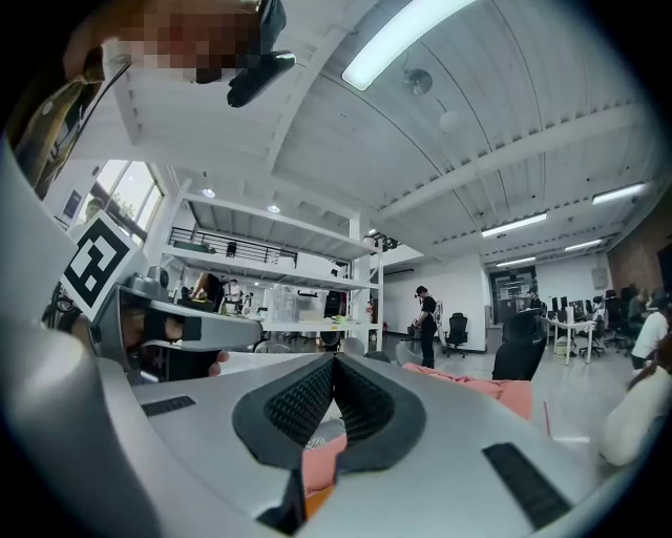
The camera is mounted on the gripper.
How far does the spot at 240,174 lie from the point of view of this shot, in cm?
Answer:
approx. 161 centimetres
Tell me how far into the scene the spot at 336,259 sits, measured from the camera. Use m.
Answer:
approx. 2.15 metres
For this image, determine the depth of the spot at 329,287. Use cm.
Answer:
approx. 195 centimetres
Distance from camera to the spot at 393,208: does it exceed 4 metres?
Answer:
no
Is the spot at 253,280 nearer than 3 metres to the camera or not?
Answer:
yes
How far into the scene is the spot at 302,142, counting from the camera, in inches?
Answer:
approx. 57 inches
